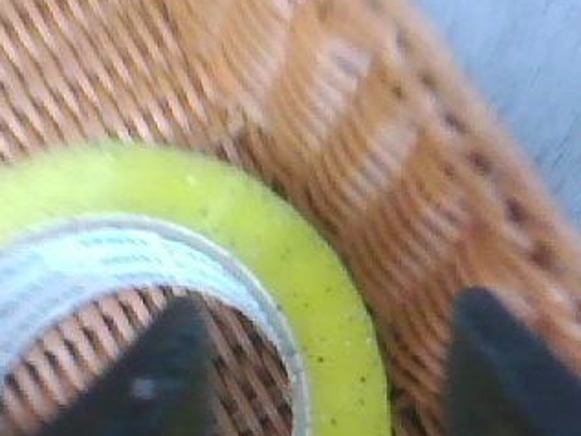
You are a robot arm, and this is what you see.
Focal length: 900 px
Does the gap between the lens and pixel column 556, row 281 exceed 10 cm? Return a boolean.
True
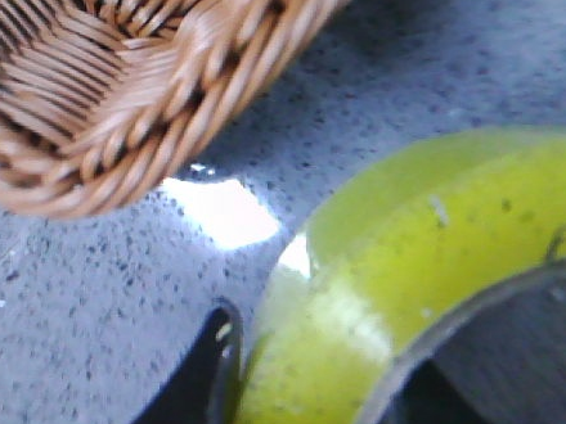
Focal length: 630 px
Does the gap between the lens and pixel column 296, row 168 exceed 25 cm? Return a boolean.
False
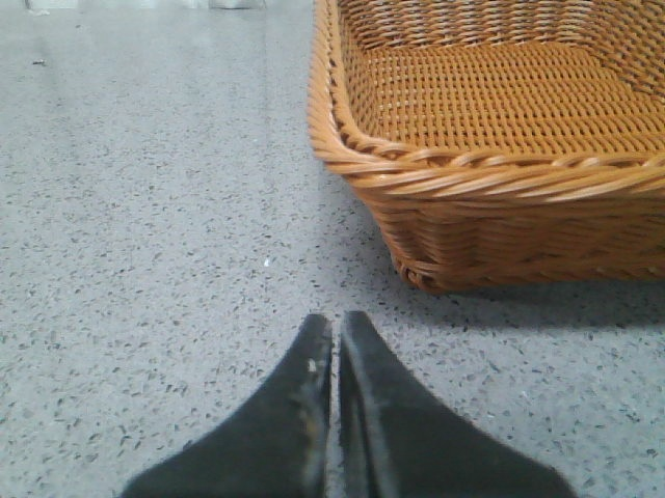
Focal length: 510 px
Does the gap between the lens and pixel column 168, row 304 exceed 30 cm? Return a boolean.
False
